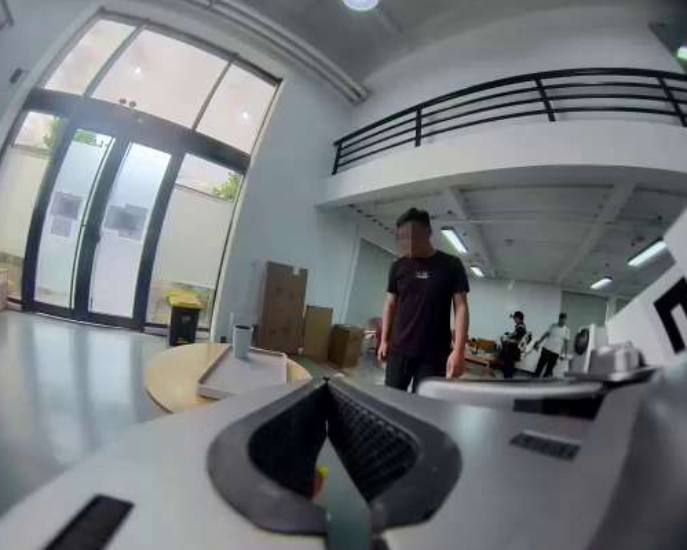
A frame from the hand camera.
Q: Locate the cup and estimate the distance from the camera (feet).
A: (241, 339), 2.4 feet
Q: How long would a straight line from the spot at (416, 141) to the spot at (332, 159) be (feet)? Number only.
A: 5.5
